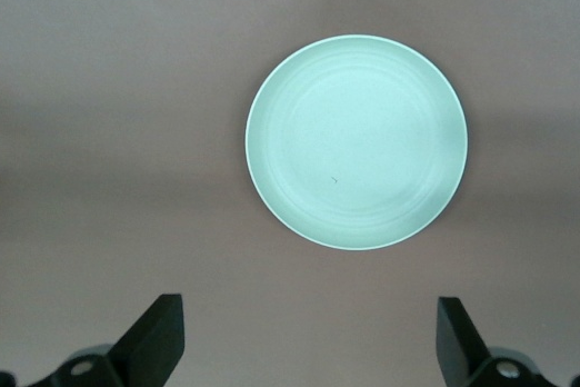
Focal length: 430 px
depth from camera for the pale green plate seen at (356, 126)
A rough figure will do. roughly 45 centimeters
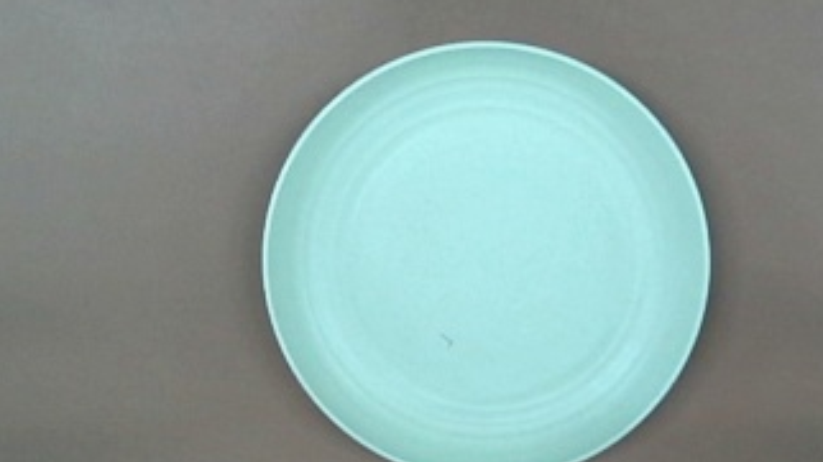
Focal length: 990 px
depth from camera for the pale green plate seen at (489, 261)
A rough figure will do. roughly 52 centimeters
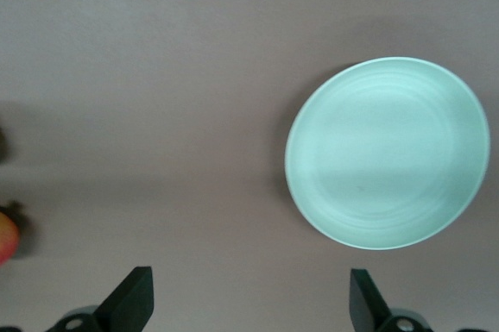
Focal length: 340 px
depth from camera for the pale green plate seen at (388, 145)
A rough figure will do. roughly 39 centimeters
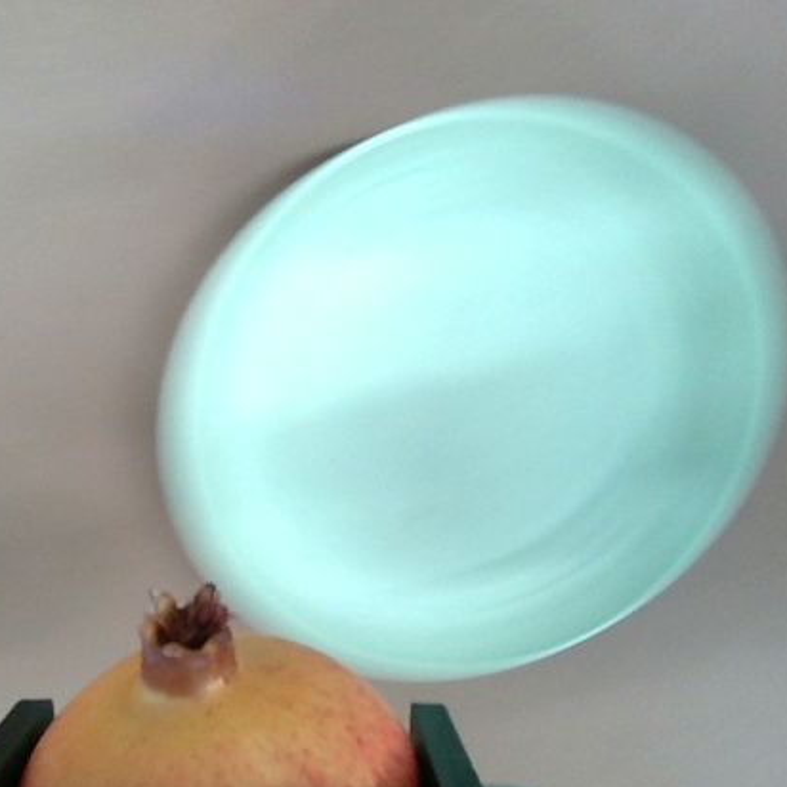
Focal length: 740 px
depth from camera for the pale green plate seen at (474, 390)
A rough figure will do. roughly 29 centimeters
